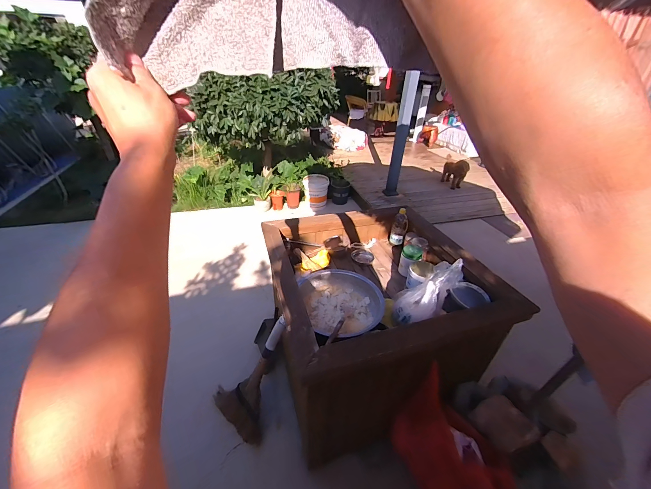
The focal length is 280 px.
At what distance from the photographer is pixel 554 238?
0.579ft

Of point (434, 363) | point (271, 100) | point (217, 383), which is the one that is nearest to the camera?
point (434, 363)

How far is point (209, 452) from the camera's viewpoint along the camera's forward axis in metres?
1.190

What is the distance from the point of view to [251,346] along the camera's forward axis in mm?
1607

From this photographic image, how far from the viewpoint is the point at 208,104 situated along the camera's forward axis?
2.207 metres

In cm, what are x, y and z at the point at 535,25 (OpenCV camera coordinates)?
(11.2, -11.7, 14.7)

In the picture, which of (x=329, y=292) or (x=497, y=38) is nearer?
(x=497, y=38)

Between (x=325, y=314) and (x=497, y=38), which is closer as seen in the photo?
(x=497, y=38)

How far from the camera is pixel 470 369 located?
3.958ft

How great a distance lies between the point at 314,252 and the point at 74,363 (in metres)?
1.310

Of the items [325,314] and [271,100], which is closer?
[325,314]

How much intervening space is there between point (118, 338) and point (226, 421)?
139.2cm

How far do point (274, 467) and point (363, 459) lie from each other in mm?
425

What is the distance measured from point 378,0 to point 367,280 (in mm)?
1049

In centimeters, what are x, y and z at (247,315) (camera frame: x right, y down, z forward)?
(-50.1, 45.6, 176.5)

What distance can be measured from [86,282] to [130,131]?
0.139 metres

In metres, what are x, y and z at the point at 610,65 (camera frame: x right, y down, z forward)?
(0.143, -0.089, 0.138)

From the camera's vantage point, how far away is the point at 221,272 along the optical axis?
2.114 metres

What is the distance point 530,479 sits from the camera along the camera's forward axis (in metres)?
1.017

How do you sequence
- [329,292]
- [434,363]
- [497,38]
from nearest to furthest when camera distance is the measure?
[497,38] → [434,363] → [329,292]

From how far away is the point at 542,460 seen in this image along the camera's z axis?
101.2cm

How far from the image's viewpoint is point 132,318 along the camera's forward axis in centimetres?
19.5

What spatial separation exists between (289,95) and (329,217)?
4.610 ft
